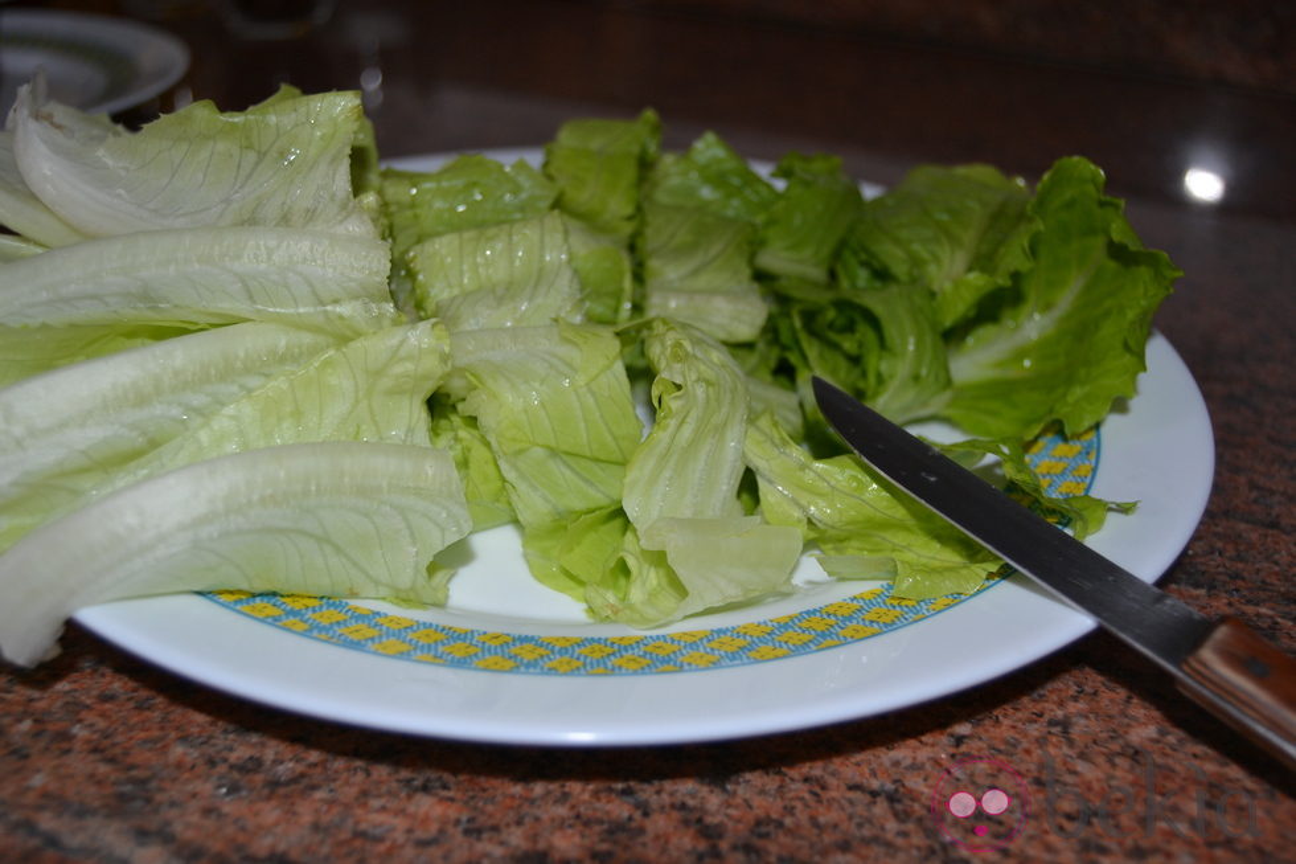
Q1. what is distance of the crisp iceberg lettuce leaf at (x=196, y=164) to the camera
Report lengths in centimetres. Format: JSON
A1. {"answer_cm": 39.6}

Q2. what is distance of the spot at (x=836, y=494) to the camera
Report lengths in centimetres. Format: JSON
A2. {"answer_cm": 38.8}

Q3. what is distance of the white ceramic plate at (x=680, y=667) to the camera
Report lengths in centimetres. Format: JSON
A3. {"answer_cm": 33.3}

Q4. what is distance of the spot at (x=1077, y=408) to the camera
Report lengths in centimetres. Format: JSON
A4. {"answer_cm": 41.5}

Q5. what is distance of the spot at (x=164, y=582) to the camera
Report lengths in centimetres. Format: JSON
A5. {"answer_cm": 33.7}

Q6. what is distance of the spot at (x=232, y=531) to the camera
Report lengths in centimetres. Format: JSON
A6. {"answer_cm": 34.2}

